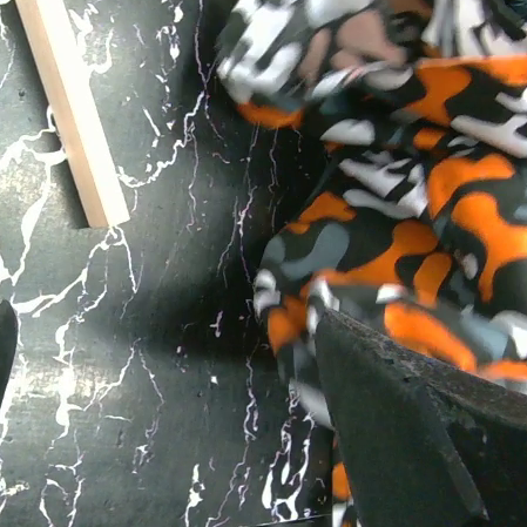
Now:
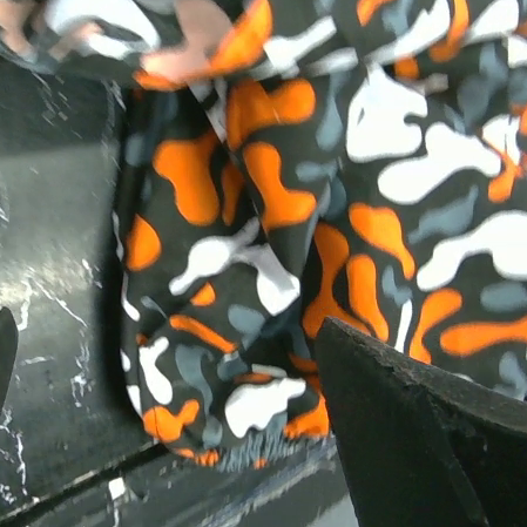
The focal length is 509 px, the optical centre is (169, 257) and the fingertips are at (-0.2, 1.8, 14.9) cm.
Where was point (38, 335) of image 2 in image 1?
[126, 395]
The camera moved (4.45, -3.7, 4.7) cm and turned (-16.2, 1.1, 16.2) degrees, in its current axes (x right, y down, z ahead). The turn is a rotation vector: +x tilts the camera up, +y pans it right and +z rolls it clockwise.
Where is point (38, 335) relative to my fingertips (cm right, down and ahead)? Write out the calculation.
Match in image 1: (126, 395)
Lens distortion: small
With the camera's turn undone = (126, 395) rotated by (16.2, -1.1, -16.2) degrees = (137, 257)
Shift in x = 137 − 38 = 99 px
Pixels from centre = 137 − 169 = -32 px
Depth = (focal length × move right − pixels from centre × move ahead) ÷ shift = (509 × 4.45 − (-32) × 4.7) ÷ 99 = (2265.05 − (-150.4)) ÷ 99 = 2415.45 ÷ 99 = 24.4 cm
Right of the camera = (x − centre x) × depth ÷ focal length = (38 − 169) × 24.4 ÷ 509 = -6.3 cm
Down from the camera = (y − centre y) × depth ÷ focal length = (335 − 257) × 24.4 ÷ 509 = 3.7 cm
Offset = (right, down, depth) − fingertips = (-6.3, 3.7, 24.4) − (-0.2, 1.8, 14.9) = (-6.1, 1.9, 9.5) cm
Between the fingers? no
